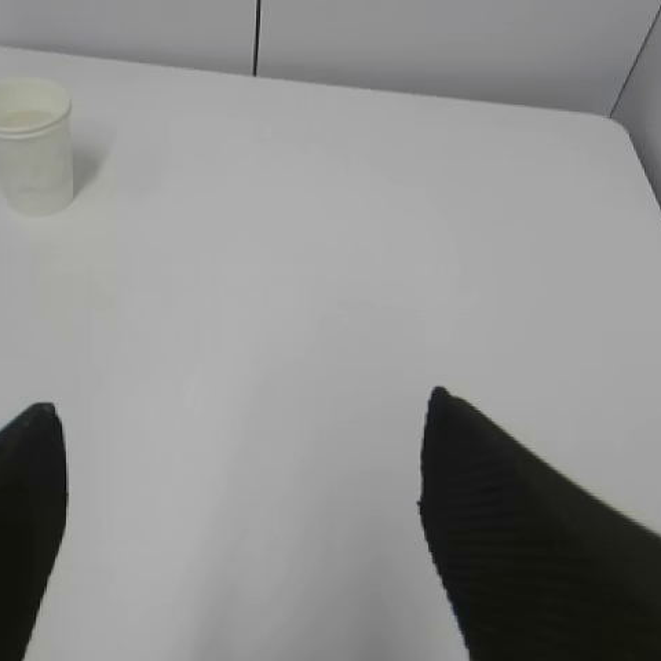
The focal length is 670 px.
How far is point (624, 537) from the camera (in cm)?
7.7
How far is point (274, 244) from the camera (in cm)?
51.5
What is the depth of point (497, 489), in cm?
9.1
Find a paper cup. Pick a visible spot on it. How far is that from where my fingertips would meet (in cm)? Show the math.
Where the fingertips would meet: pixel (245, 447), depth ≈ 12.1 cm
Paper cup: pixel (24, 146), depth ≈ 45.9 cm
Forward = object depth - fingertip depth = 45.9 - 12.1 = 33.8 cm
Right of the fingertips ≈ -15.3 cm
Down from the fingertips ≈ -13.3 cm
Distance = √(forward² + right² + down²) = √(33.8² + (-15.3)² + (-13.3)²) = 39.4 cm
